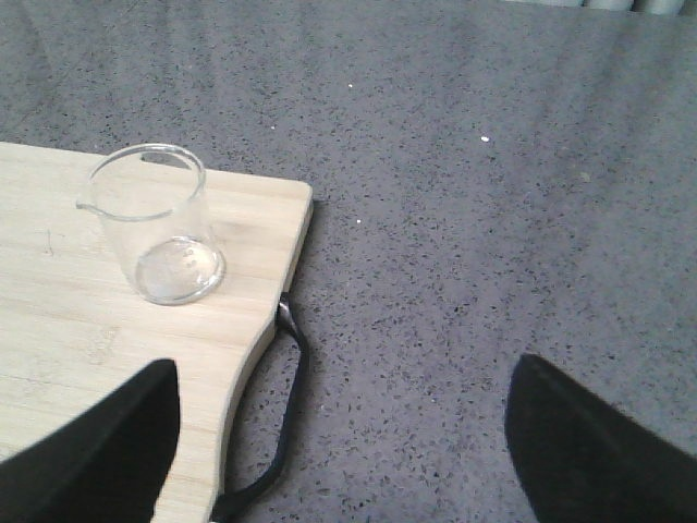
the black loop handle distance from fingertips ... 11.1 cm
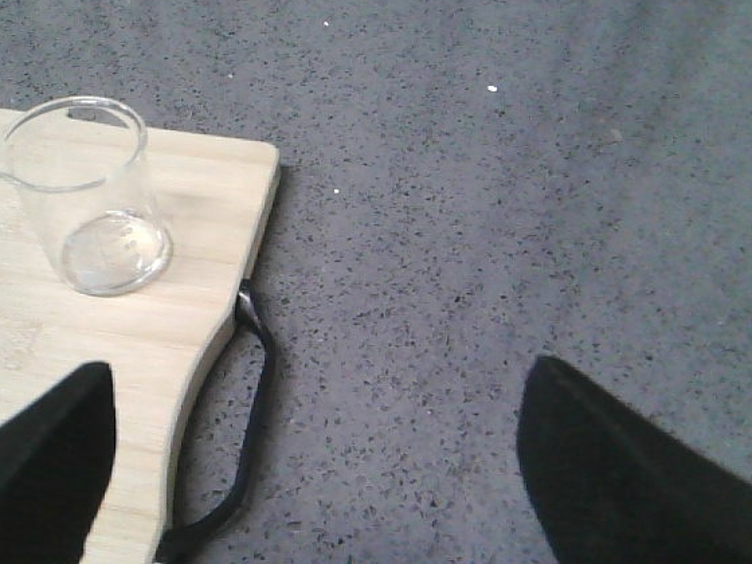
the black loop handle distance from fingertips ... 11.1 cm
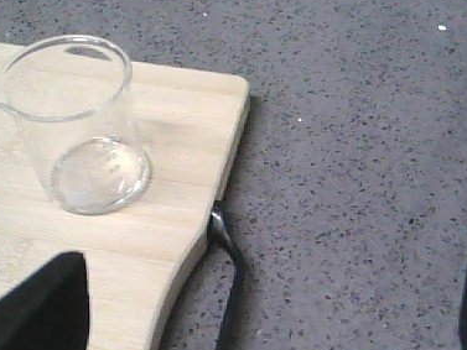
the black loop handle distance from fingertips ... 14.6 cm
